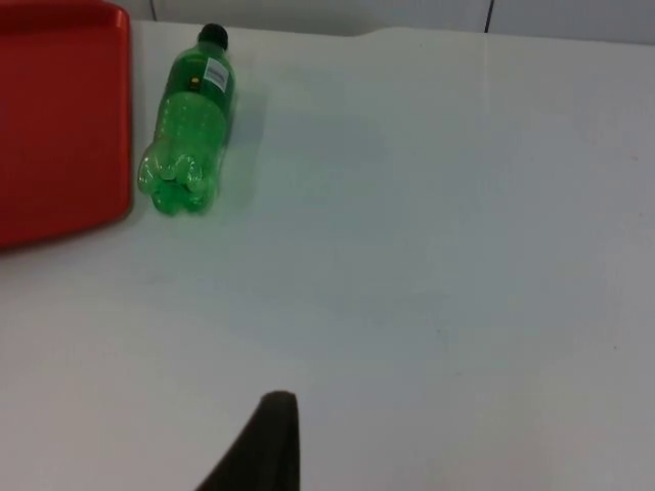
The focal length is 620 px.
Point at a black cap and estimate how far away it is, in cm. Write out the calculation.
Location: (212, 33)
Opposite edges: (201, 30), (227, 38)
Size in the image = sqrt((227 - 201)**2 + (38 - 30)**2) = 27 px
Actual size ~ 2.6 cm
Distance from the camera = focal length * actual size / size in the image = 620 * 2.6 / 27 = 59.7 cm
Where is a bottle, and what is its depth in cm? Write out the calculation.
Location: (180, 163)
Opposite edges: (159, 108), (228, 131)
Size in the image = sqrt((228 - 159)**2 + (131 - 108)**2) = 73 px
Actual size ~ 6.1 cm
Distance from the camera = focal length * actual size / size in the image = 620 * 6.1 / 73 = 51.8 cm
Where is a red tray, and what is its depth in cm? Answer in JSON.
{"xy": [64, 50], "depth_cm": 68.2}
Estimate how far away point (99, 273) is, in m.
0.485
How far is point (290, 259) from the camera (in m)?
0.492
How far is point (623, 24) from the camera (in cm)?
67.1
